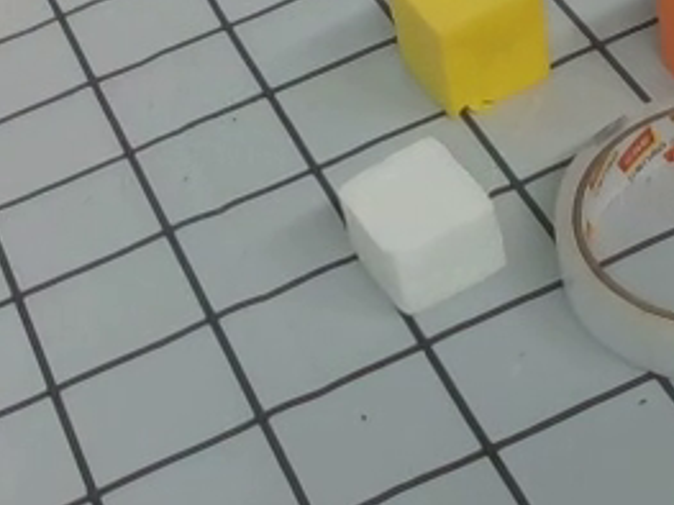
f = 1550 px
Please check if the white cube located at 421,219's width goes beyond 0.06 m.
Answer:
No.
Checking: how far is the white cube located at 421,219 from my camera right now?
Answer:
Around 41.4 cm.
